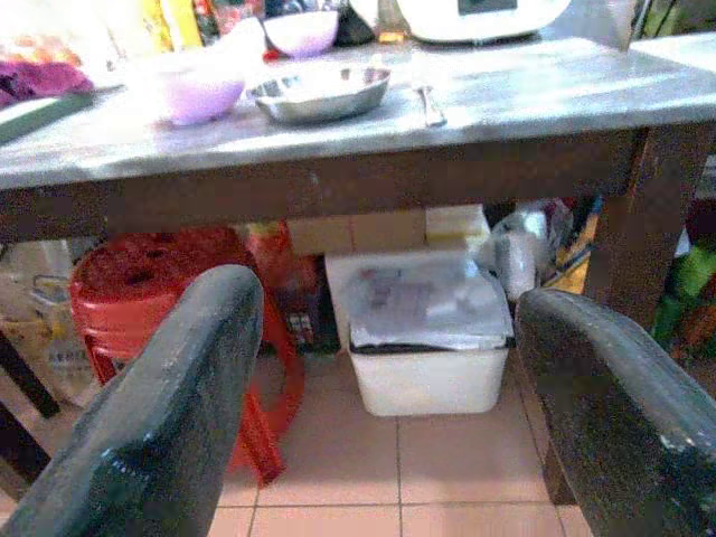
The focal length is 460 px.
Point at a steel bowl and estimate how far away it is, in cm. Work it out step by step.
Position in the image: (319, 101)
Endpoints: (260, 107), (387, 83)
Size in pixels = √((387 − 260)² + (107 − 83)²) = 129 px
Real size ≈ 13.0 cm
Distance = focal length × real size / size in pixels = 460 × 13.0 / 129 = 46.4 cm
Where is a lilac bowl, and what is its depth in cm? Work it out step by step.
Position in the image: (302, 34)
Endpoints: (271, 40), (337, 29)
Size in pixels = √((337 − 271)² + (40 − 29)²) = 67 px
Real size ≈ 12.5 cm
Distance = focal length × real size / size in pixels = 460 × 12.5 / 67 = 85.8 cm
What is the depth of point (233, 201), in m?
0.488
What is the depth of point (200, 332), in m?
0.072
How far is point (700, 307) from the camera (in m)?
0.949
